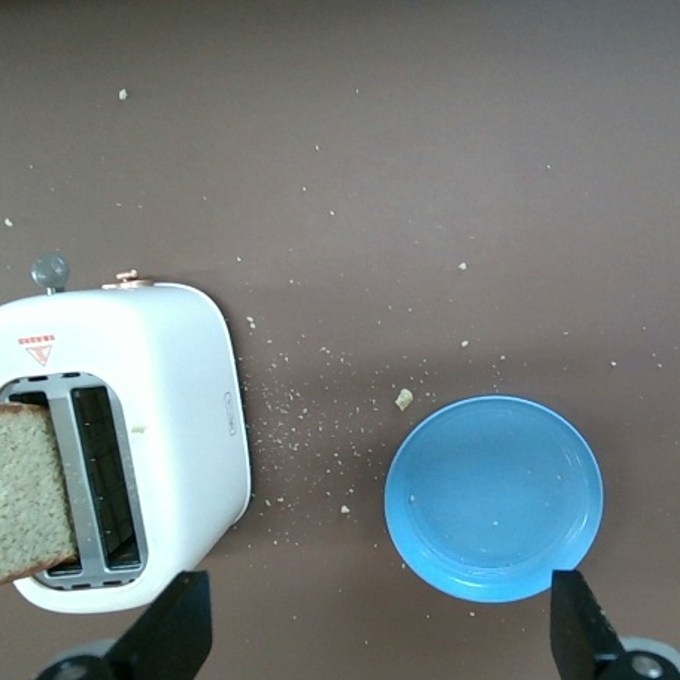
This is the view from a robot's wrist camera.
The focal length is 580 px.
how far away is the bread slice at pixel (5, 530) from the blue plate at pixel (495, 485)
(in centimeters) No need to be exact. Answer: 38 cm.
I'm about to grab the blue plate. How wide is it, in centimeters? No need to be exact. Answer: 20 cm.
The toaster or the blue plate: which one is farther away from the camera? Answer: The blue plate.
